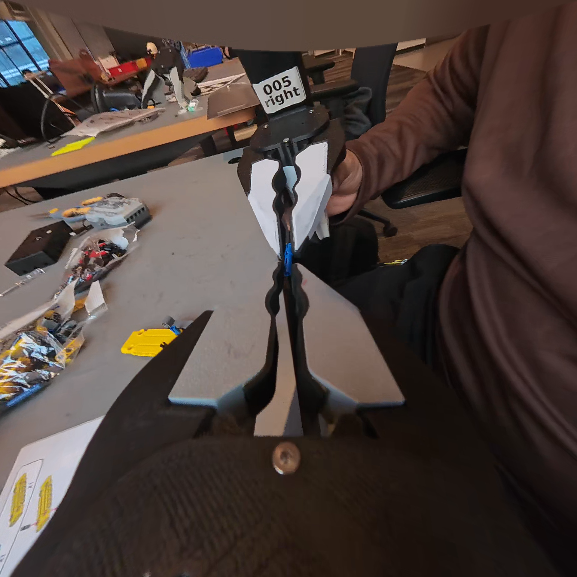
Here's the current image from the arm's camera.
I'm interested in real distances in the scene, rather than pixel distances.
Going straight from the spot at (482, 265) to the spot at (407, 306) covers ten centimetres.
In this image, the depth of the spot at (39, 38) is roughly four hundred eighty-six centimetres.
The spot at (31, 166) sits fifty-six centimetres from the camera.
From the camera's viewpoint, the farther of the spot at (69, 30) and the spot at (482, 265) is the spot at (69, 30).
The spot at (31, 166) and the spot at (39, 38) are seven hundred seventy-five centimetres apart.
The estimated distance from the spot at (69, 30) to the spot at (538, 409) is eight hundred forty-two centimetres.
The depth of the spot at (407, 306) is twenty-nine centimetres.
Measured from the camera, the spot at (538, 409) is fifteen centimetres away.
